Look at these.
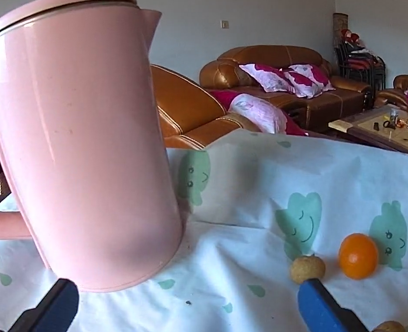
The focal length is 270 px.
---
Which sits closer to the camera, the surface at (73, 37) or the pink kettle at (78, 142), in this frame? surface at (73, 37)
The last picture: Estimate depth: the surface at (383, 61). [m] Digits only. 3.268
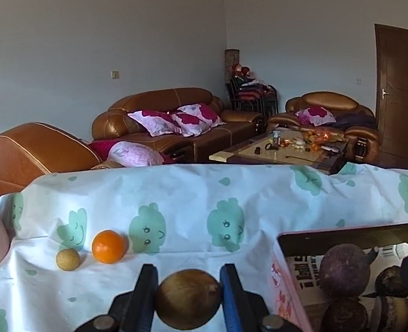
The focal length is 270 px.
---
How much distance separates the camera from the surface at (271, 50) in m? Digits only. 4.210
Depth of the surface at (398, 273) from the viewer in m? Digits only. 0.182
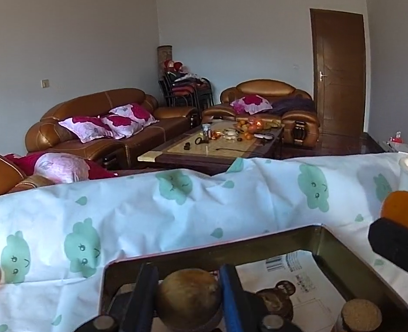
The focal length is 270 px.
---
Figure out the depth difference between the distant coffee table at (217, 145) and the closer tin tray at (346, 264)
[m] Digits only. 1.671
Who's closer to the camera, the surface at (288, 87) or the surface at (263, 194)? surface at (263, 194)
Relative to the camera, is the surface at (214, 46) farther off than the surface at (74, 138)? yes
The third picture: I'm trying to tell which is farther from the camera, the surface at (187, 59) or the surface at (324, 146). surface at (187, 59)
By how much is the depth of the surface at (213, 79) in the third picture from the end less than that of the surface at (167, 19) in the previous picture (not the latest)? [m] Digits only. 0.898
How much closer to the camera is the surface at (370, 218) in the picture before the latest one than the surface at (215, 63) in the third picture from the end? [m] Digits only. 2.176
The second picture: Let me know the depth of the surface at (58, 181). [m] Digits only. 0.334
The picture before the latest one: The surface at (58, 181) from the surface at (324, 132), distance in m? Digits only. 2.200
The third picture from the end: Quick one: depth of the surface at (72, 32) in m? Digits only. 0.123
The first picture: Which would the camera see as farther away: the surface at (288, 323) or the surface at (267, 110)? surface at (267, 110)
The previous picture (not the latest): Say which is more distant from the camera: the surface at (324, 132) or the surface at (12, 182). surface at (324, 132)
